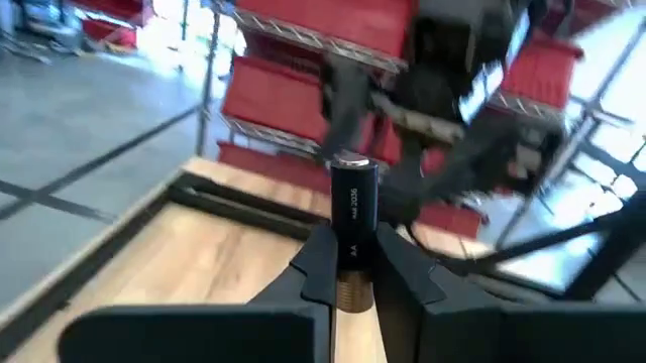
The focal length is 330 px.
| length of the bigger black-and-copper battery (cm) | 3 |
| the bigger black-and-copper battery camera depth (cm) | 9 |
